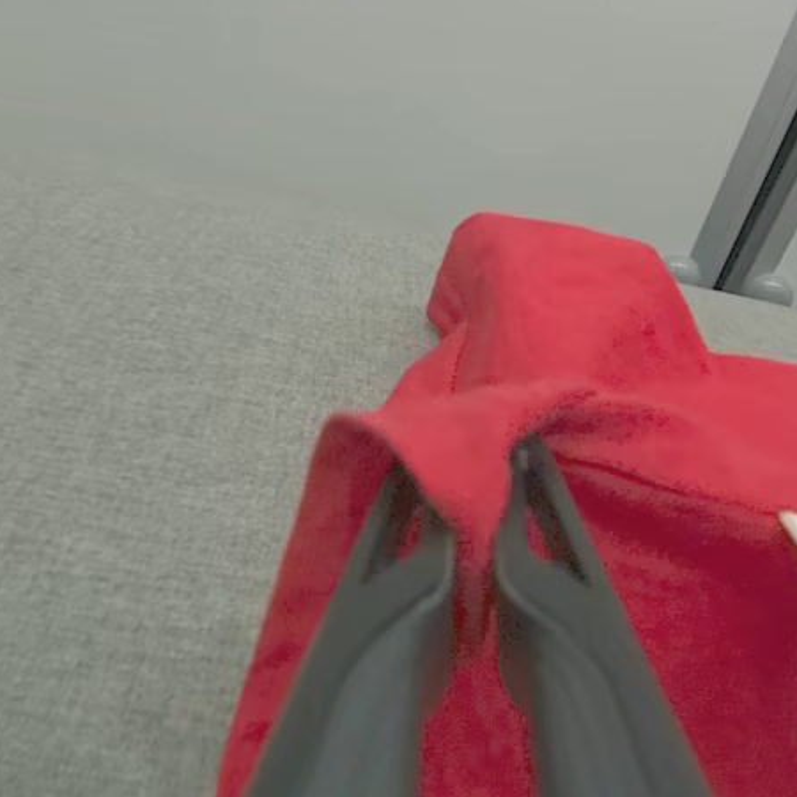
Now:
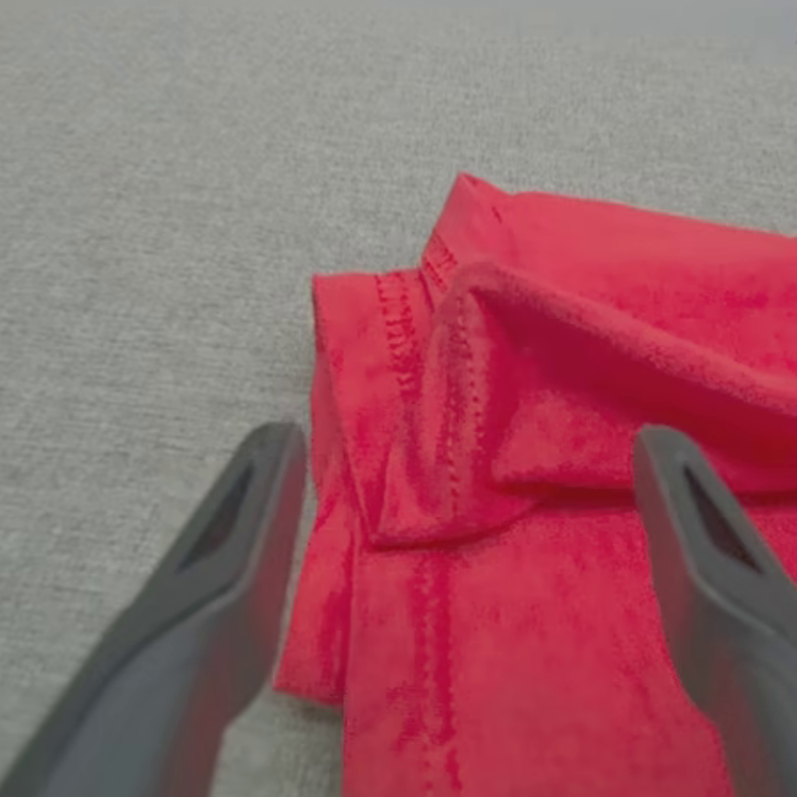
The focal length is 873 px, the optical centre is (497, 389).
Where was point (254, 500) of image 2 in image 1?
moved
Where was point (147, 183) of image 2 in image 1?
out of view
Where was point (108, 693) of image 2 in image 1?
on the gripper
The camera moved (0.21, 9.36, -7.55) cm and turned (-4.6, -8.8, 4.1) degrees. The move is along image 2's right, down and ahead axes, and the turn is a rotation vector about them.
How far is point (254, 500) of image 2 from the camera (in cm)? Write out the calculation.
Same point in image 1: it moved, so can't triangulate
Estimated depth ≈ 9.0 cm
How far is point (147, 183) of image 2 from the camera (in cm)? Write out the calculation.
Same point in image 1: out of view, so can't triangulate
Estimated depth ≈ 23.8 cm
